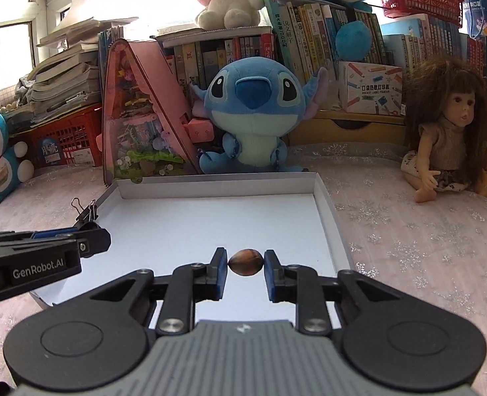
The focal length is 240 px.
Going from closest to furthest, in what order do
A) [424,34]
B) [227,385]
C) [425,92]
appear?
[227,385] → [425,92] → [424,34]

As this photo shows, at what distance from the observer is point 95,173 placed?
44.4cm

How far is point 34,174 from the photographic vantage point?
1.531 feet

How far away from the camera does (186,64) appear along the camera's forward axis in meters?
0.414

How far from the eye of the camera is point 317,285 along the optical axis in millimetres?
80

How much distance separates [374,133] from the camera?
1.324 feet

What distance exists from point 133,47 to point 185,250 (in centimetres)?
28.3

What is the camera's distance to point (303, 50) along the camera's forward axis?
409 millimetres

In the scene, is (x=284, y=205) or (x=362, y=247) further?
(x=284, y=205)

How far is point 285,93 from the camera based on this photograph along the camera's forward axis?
12.12 inches

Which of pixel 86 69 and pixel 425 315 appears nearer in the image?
pixel 425 315

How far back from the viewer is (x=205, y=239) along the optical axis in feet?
0.893

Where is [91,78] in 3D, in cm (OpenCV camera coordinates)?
(-30.3, -23.6, 38.0)

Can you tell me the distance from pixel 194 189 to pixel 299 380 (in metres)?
0.318

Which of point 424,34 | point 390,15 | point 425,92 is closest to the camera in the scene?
point 425,92

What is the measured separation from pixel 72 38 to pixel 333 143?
2.002 feet

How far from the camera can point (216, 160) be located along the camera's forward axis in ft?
1.132

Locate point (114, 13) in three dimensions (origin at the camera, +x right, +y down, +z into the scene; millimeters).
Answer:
(-303, -428, 396)

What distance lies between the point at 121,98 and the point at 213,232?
0.252 meters

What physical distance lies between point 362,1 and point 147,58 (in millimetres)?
468

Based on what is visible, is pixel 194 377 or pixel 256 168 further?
pixel 256 168

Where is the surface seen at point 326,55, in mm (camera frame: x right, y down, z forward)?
(162, -275, 405)

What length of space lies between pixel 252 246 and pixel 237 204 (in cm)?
8.1
